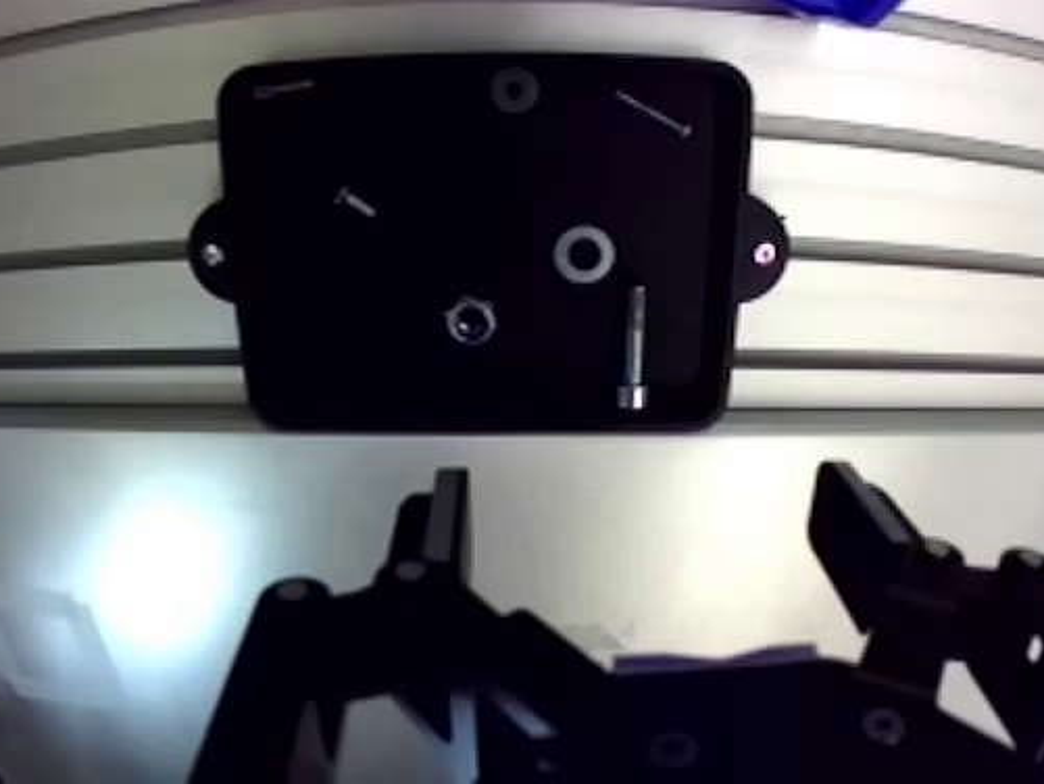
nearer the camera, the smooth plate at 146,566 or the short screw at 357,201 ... short screw
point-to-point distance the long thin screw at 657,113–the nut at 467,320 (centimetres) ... 11
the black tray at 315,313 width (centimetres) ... 15
